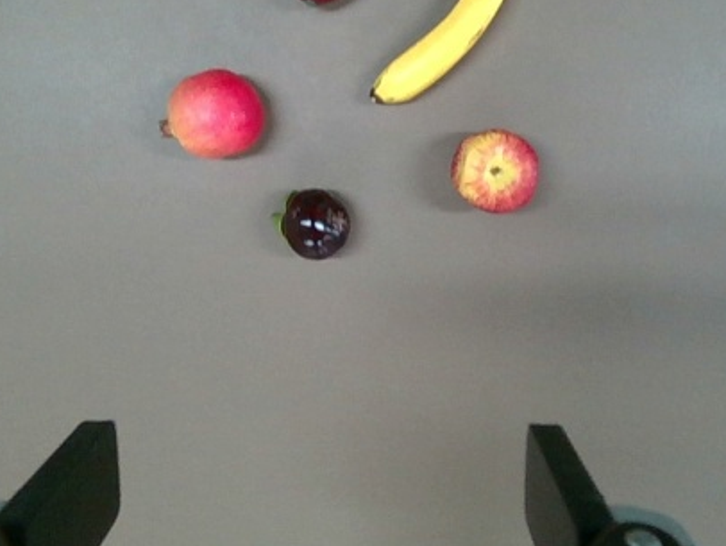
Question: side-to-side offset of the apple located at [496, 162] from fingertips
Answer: Right by 11.6 cm

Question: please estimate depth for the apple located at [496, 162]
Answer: 56.3 cm

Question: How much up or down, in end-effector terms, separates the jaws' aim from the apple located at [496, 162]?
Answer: Up by 5.6 cm

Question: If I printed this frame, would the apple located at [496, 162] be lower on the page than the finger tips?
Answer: No

